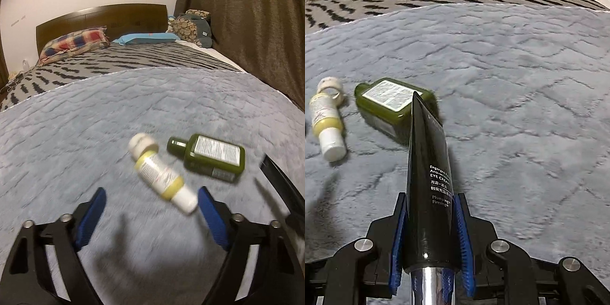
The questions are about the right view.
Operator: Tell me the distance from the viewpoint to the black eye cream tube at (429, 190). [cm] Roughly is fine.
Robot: 10
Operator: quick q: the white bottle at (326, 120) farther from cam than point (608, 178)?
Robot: yes
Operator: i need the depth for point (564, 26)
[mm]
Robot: 394
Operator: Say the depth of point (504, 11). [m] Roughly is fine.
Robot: 0.45
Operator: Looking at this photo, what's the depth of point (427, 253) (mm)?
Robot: 84
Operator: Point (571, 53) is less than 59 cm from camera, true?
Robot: yes
